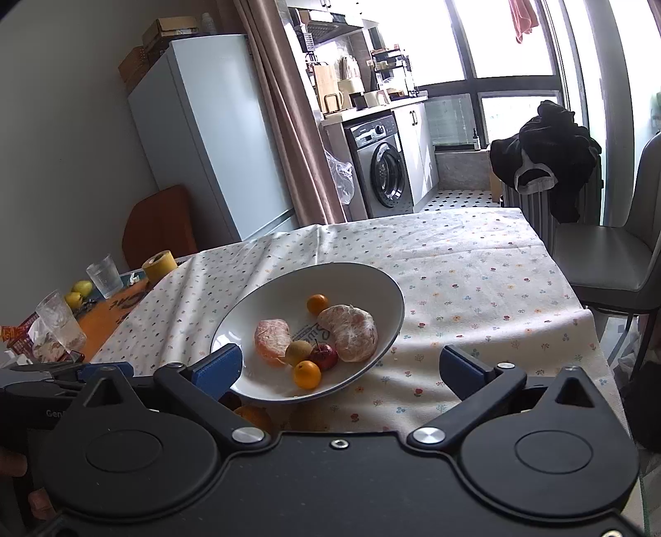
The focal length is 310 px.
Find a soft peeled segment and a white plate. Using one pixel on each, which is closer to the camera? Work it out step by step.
Soft peeled segment: pixel (352, 327), depth ≈ 29.3 cm
White plate: pixel (366, 288), depth ≈ 34.3 cm
Compare the depths: 29.3 < 34.3
Answer: soft peeled segment
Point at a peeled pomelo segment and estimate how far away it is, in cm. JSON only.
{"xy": [272, 332], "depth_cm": 32.0}
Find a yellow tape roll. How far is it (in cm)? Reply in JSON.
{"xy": [157, 267], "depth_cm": 60.2}
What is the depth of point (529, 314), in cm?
26.5
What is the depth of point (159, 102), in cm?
95.3
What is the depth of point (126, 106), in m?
1.065
